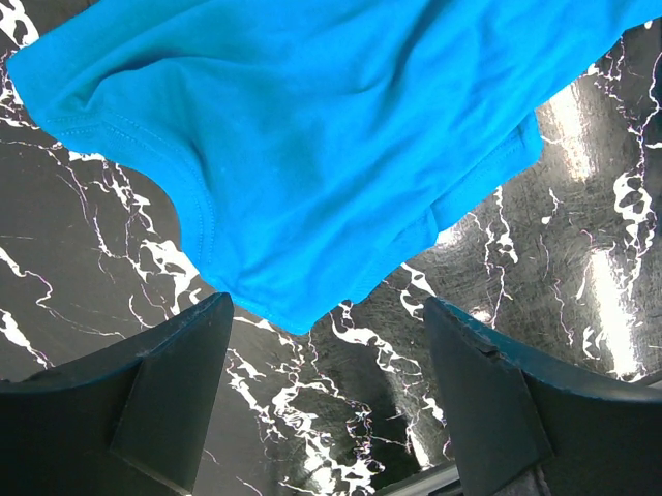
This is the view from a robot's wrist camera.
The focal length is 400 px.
Could you check which is nearer to the camera, the surface at (209, 236) or the surface at (290, 463)? Format: JSON
=> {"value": "surface at (209, 236)"}
The surface at (643, 234) — depth? [cm] Format: JSON
=> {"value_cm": 29.6}
Q: distance between the surface at (209, 236) and the surface at (643, 234)? [cm] Format: JSON
=> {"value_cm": 31.1}
Let me check the distance from the surface at (296, 38) to the surface at (97, 186). [cm] Format: JSON
=> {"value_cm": 14.6}
Is the surface at (441, 142) more distant from the camera than 10 centimeters? Format: JSON
=> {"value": true}
